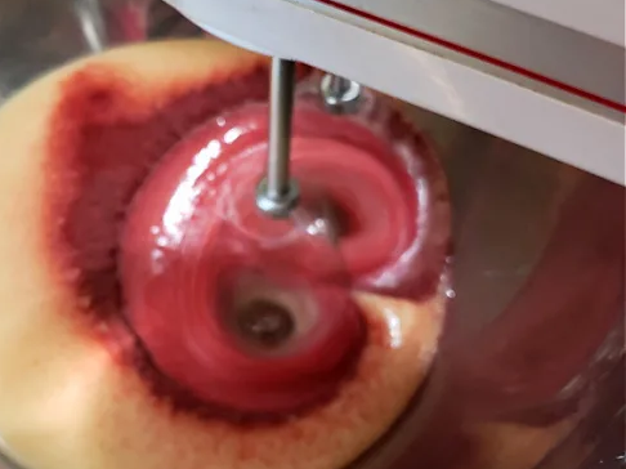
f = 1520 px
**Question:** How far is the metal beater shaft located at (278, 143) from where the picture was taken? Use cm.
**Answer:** 43.7 centimetres

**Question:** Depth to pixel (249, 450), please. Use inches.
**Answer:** 17.4 inches

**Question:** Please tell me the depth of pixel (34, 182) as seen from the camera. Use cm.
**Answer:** 50.4 centimetres

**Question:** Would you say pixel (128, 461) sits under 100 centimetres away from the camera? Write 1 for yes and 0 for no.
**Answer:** 1

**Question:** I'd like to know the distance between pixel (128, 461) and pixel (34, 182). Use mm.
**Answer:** 109 millimetres

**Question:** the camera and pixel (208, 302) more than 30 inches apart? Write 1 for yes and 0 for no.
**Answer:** 0

